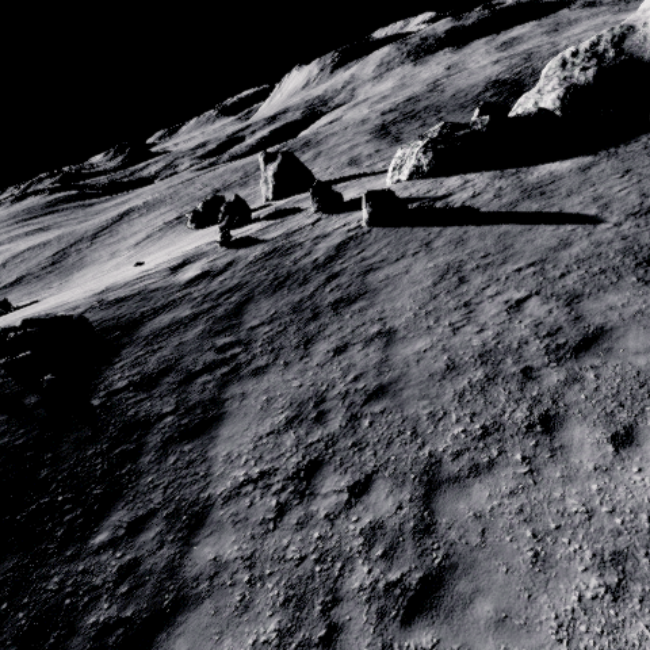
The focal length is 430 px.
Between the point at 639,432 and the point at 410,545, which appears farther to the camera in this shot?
the point at 639,432

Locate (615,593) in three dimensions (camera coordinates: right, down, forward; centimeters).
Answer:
(340, 317, 511)

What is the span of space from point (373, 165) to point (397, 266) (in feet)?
116

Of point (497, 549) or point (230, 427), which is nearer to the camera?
point (497, 549)

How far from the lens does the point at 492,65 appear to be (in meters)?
82.8

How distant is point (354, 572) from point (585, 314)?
7.20 metres

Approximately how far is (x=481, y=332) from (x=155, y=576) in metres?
8.03

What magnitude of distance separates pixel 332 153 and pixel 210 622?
201ft

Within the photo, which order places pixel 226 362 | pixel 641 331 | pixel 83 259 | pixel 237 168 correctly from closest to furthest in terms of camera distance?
1. pixel 641 331
2. pixel 226 362
3. pixel 83 259
4. pixel 237 168

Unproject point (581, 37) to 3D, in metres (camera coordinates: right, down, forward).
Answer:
(42.17, -47.35, 76.97)

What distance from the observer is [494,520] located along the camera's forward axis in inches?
244

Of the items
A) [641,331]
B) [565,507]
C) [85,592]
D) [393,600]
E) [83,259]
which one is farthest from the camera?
[83,259]

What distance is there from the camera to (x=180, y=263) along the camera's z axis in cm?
2084

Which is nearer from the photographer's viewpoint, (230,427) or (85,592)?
(85,592)

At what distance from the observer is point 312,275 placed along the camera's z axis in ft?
48.5

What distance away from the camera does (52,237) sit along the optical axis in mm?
75094

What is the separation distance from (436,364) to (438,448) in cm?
228

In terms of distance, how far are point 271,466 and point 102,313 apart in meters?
11.4

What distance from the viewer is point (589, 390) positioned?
25.5 feet

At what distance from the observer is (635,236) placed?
1164cm

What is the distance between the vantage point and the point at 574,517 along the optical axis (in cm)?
598

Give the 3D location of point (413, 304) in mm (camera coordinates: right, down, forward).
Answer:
(2313, -532, 11624)

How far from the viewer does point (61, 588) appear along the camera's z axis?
6718 millimetres
